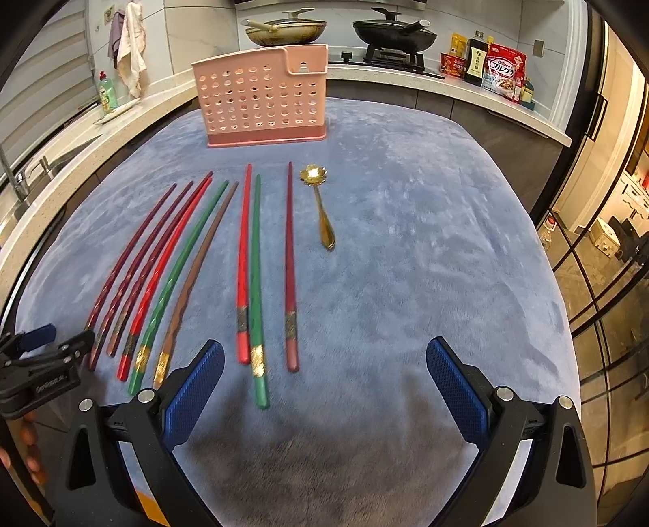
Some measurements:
The surface at (x=198, y=407) is how far from the camera (centimeters)? No need to be exact. Answer: 8
The surface at (x=235, y=363) is how far from the camera (centimeters)? No need to be exact. Answer: 15
The surface at (x=256, y=405) is how far from the camera (centimeters)? No need to be exact. Answer: 13
The surface at (x=329, y=199) is how far from the camera (centimeters)? No need to be exact. Answer: 24
The surface at (x=230, y=97) is how far from the camera (centimeters)? No need to be exact. Answer: 26
The surface at (x=408, y=213) is how far from the camera (centimeters)? No need to be exact. Answer: 23
